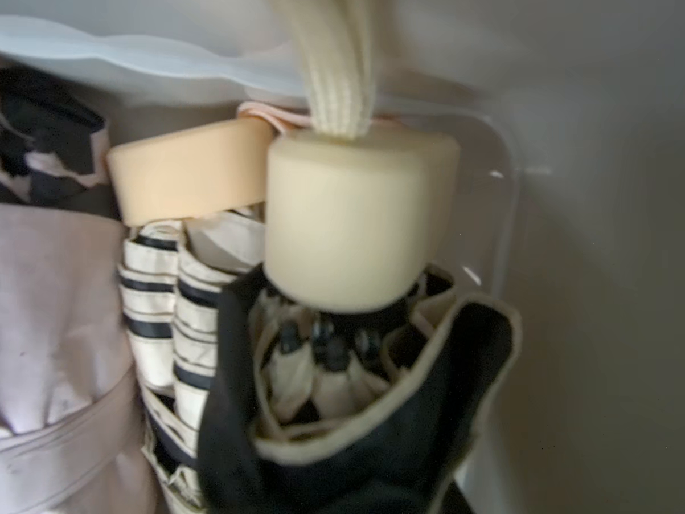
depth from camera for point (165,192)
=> 0.112 m
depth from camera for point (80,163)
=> 0.113 m
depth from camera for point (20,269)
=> 0.100 m
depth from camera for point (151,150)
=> 0.110 m
